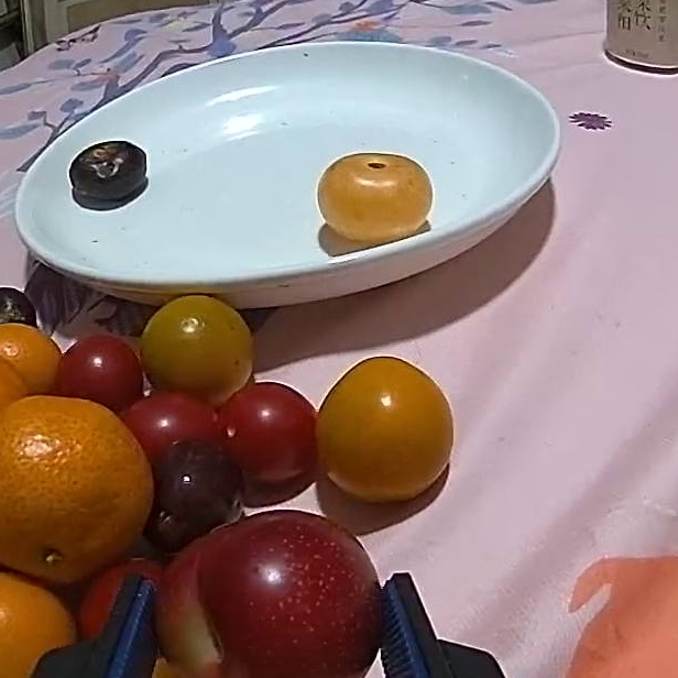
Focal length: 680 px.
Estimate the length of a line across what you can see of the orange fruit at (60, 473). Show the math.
Actual size ≈ 4.3 cm
Edge pixels: (28, 574), (84, 399)
Size in pixels = √((84 − 28)² + (574 − 399)²) = 184 px
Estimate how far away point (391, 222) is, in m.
0.241
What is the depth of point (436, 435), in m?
0.170
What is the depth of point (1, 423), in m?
0.150
